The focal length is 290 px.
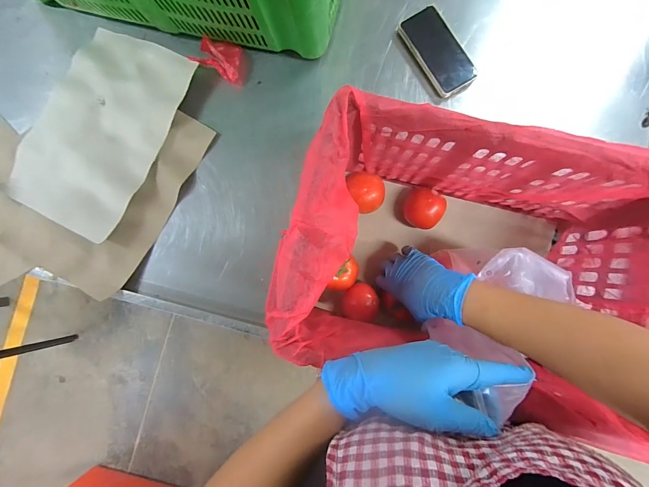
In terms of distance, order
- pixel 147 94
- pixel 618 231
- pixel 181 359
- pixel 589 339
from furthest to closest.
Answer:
pixel 181 359 → pixel 147 94 → pixel 618 231 → pixel 589 339

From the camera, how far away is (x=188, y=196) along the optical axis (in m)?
0.55

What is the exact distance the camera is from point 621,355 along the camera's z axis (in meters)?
0.23

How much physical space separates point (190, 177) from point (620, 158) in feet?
1.97

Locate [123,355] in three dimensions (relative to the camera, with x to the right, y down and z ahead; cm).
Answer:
(-90.8, 50.5, 133.2)

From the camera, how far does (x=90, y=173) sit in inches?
20.90

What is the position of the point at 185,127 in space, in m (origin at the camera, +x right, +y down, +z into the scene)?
(-0.256, -0.213, 0.542)

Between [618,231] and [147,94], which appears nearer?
[618,231]

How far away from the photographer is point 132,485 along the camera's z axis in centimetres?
125.1

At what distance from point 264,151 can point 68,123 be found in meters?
0.36

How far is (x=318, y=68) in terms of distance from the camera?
1.806ft

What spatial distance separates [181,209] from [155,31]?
1.125ft

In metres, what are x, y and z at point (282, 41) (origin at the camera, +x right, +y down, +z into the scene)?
(-0.071, -0.343, 0.500)

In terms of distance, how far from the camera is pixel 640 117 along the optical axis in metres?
0.53

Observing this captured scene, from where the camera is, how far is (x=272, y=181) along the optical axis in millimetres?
537

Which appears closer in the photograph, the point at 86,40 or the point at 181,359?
the point at 86,40

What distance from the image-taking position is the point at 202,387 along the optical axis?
4.327ft

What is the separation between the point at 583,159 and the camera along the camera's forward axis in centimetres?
29.8

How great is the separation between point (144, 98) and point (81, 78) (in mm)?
127

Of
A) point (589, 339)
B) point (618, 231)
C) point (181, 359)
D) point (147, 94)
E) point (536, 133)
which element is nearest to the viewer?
point (589, 339)

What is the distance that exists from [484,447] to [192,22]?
2.272 feet

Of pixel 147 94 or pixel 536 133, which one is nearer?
pixel 536 133
